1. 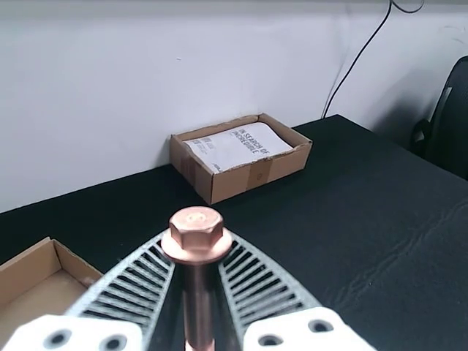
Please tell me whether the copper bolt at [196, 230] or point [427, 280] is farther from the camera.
Comparing how far the copper bolt at [196, 230] and point [427, 280] are from the camera, the farther is point [427, 280].

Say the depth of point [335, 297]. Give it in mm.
Point [335, 297] lies at roughly 419 mm from the camera.

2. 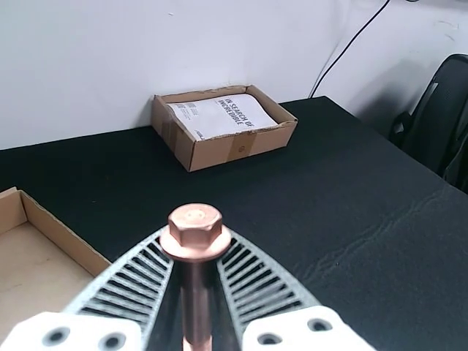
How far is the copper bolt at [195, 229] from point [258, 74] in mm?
Taking depth into account, the copper bolt at [195, 229] and point [258, 74] are 633 mm apart.

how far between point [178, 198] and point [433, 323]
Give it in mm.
The distance from point [178, 198] to point [433, 323] is 359 mm.

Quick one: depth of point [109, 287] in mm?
The picture puts point [109, 287] at a depth of 87 mm.

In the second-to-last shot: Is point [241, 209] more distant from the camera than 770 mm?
Nope.

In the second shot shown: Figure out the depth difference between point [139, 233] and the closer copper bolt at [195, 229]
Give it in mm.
The depth of point [139, 233] minus the depth of the copper bolt at [195, 229] comes out to 310 mm.

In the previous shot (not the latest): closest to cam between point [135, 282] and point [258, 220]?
For point [135, 282] versus point [258, 220], closer to the camera is point [135, 282].

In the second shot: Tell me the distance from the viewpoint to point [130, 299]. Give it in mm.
From the lens, point [130, 299] is about 85 mm away.

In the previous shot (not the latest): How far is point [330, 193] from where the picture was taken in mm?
Looking through the camera, point [330, 193] is about 596 mm away.

